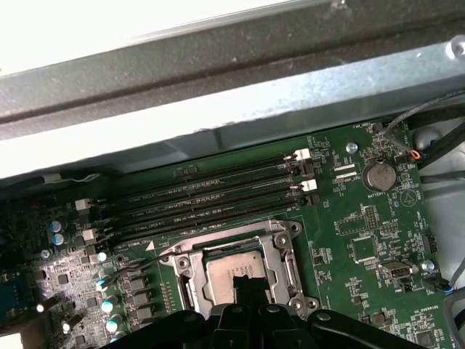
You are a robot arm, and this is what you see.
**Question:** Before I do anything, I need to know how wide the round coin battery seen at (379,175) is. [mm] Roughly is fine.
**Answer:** 23

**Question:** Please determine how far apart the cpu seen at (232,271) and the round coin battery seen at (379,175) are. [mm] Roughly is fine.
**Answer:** 121

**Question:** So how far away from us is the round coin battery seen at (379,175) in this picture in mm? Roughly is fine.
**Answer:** 198

